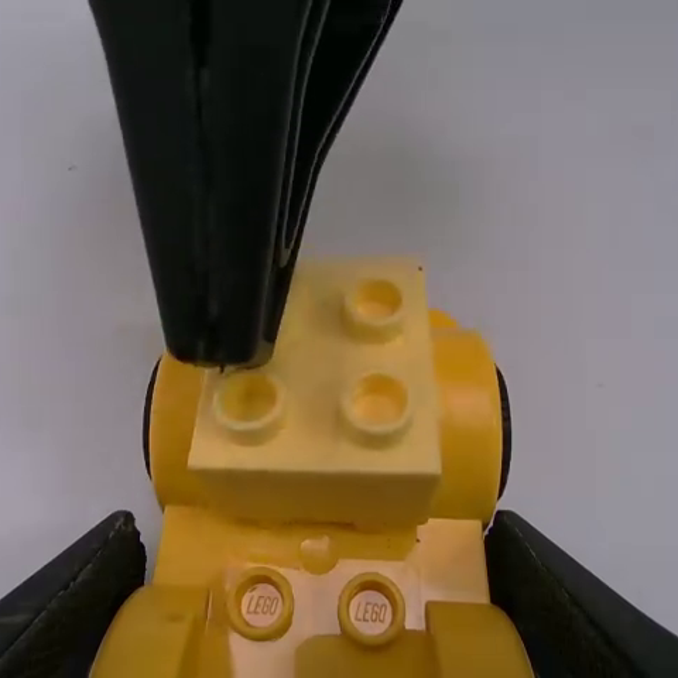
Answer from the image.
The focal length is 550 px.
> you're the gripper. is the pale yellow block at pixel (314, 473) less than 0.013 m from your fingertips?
No
